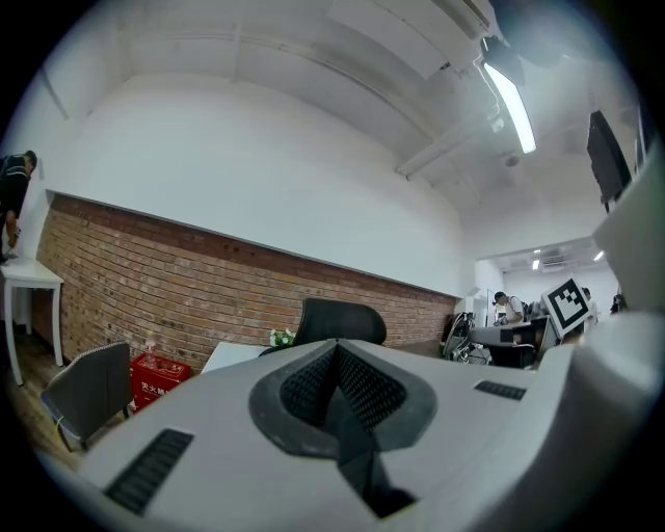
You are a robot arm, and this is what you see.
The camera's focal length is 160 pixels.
How far is the surface at (436, 221) from the surface at (208, 268)? (Unit: cm) A rough figure will do. Spell it out.
Answer:
Two hundred fifty-nine centimetres.
quick q: the surface at (309, 210) under 220 centimetres from the cam?
Answer:
Yes.
Pick the nearer of the surface at (413, 257) and the surface at (208, 268).
Answer:
The surface at (208, 268).
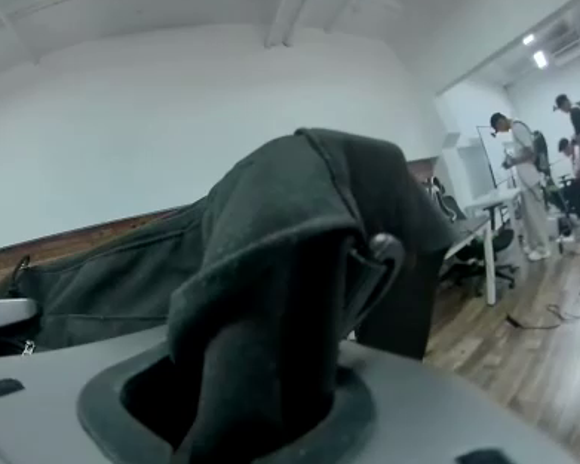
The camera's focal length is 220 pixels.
How far is the surface at (377, 76) from the surface at (82, 61)? (Unit: cm) A rough figure will do. Spell it out.
Answer:
Two hundred eighty-seven centimetres.
quick q: the surface at (294, 58) under 100 centimetres from the cam?
Answer:
No.
Pick the nearer of the surface at (89, 114) and the surface at (377, 76).
Answer:
The surface at (89, 114).
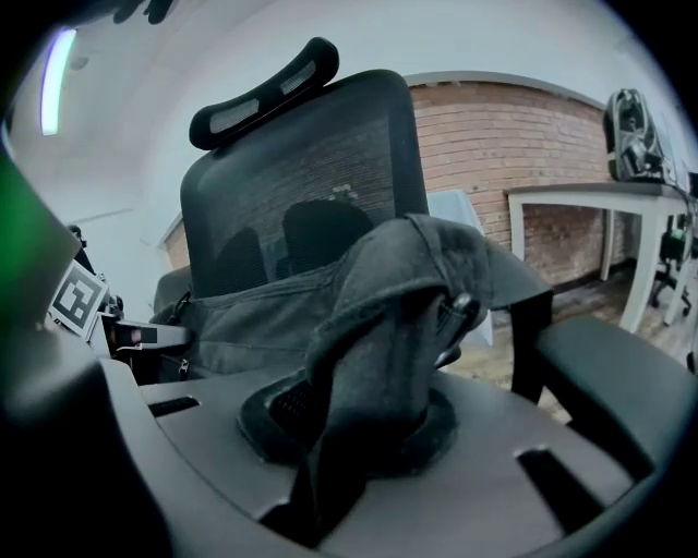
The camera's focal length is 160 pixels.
How far is the surface at (425, 179) from the surface at (291, 134)? (Unit: cm) A rough figure will do. Spell it out.
Answer:
Seventy-seven centimetres.
quick q: the surface at (291, 134) under 12 centimetres from the cam?
Answer:
No.
Pick the nearer of the surface at (218, 196) and the surface at (322, 172).
Answer:
The surface at (322, 172).
